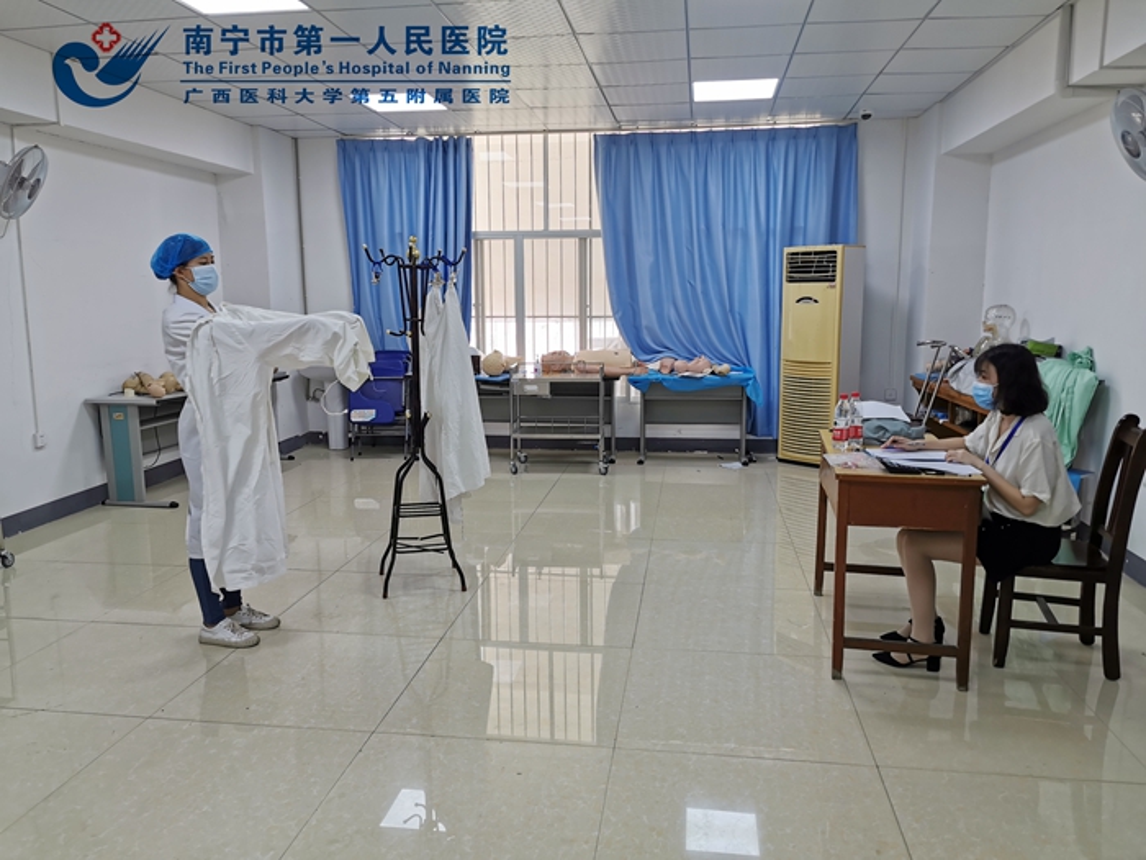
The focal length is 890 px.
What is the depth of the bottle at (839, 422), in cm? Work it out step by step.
Edge pixels: (841, 394), (838, 449)
Physical size ≈ 23.0 cm
Apparent size = √((841 − 838)² + (449 − 394)²) = 55 px
Depth = focal length × physical size / apparent size = 890 × 23.0 / 55 = 372.2 cm
